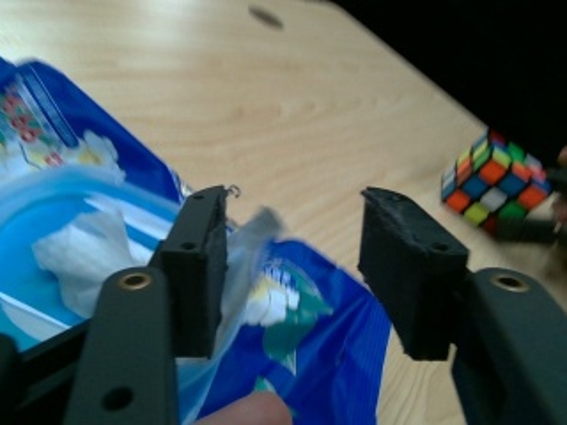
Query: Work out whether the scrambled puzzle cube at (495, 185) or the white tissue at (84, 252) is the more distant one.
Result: scrambled puzzle cube
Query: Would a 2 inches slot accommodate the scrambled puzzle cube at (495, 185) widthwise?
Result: No.
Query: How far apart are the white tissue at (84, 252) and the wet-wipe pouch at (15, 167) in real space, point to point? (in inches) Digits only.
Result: 1.7
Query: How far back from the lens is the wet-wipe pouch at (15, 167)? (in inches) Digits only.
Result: 5.1
